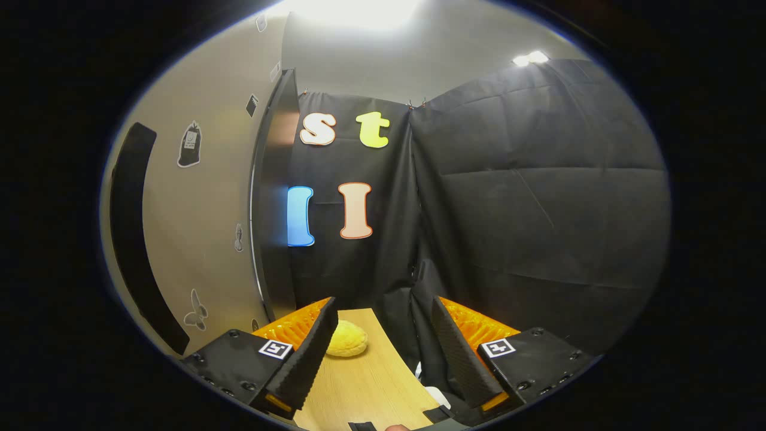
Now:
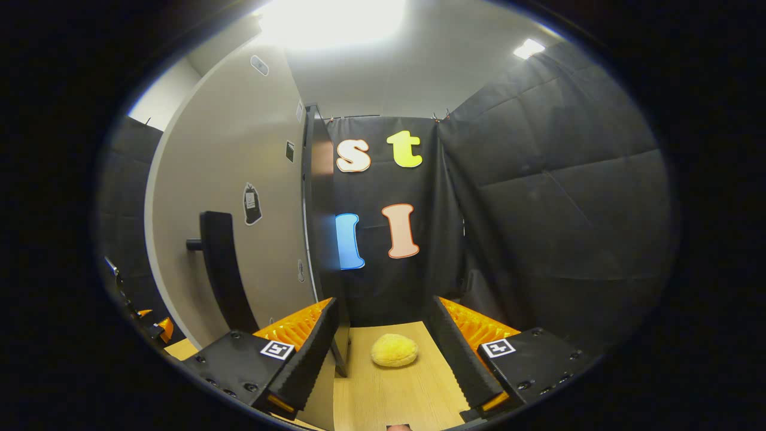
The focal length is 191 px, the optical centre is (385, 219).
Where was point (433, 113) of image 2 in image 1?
[409, 100]
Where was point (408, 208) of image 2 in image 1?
[366, 188]
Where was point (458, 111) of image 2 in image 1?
[435, 100]
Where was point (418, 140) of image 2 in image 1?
[387, 122]
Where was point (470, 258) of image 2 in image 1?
[423, 247]
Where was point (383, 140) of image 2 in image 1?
[353, 118]
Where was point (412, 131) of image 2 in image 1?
[384, 114]
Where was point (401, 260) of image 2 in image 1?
[353, 242]
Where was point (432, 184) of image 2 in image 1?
[394, 167]
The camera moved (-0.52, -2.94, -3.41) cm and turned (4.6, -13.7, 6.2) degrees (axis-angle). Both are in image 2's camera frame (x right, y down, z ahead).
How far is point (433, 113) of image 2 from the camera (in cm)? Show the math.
Same point in image 1: (409, 100)
Lens distortion: too large to triangulate
Estimated depth ~ 109.7 cm
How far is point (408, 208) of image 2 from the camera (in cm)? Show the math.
Same point in image 1: (366, 188)
Lens distortion: small
With the camera's turn undone = (366, 188) rotated by (-4.6, 13.7, -6.2) degrees = (409, 203)
Disparity in y = 203 - 208 = -5 px, too small to triangulate
Estimated depth ~ 97.1 cm
